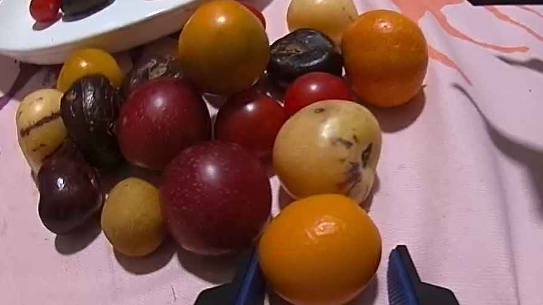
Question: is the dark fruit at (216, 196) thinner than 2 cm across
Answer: nope

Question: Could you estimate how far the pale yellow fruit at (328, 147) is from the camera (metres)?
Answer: approximately 0.121 m

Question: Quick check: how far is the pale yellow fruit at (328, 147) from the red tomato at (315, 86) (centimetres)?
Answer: approximately 4.4 cm

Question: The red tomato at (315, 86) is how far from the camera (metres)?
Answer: approximately 0.156 m

